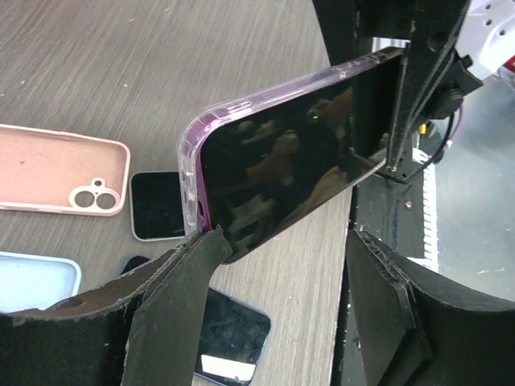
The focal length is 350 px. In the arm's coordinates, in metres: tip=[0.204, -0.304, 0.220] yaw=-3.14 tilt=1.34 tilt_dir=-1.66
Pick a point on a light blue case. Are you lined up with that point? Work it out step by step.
Light blue case: pixel (4, 277)
Spot straight below the gripper: (201, 304)
Offset right in the picture ≈ -0.155 m
Offset up in the picture ≈ 0.009 m
Picture right, in the arm's axes = (cos(yaw), sin(yaw)) = (cos(-3.14), sin(-3.14)) = (-1.000, -0.002)
Picture up, in the arm's axes = (-sin(yaw), cos(yaw)) = (0.002, -1.000)
Move = offset right * picture right + offset up * picture up = -0.155 * (-1.000, -0.002) + 0.009 * (0.002, -1.000) = (0.155, -0.009) m
Goal = tip + move = (0.204, -0.304) + (0.155, -0.009) = (0.359, -0.313) m
Distance to move = sqrt(0.155^2 + (-0.009)^2) = 0.155 m
Lined up (within 0.02 m)? 0.155 >= 0.02, so no
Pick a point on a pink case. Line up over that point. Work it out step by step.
Pink case: pixel (29, 165)
Spot straight below the gripper: (201, 304)
Offset right in the picture ≈ -0.165 m
Offset up in the picture ≈ 0.108 m
Picture right, in the arm's axes = (cos(yaw), sin(yaw)) = (cos(-3.14), sin(-3.14)) = (-1.000, -0.002)
Picture up, in the arm's axes = (-sin(yaw), cos(yaw)) = (0.002, -1.000)
Move = offset right * picture right + offset up * picture up = -0.165 * (-1.000, -0.002) + 0.108 * (0.002, -1.000) = (0.165, -0.108) m
Goal = tip + move = (0.204, -0.304) + (0.165, -0.108) = (0.369, -0.412) m
Distance to move = sqrt(0.165^2 + (-0.108)^2) = 0.197 m
Lined up before the move (within 0.02 m)? 0.197 >= 0.02, so no
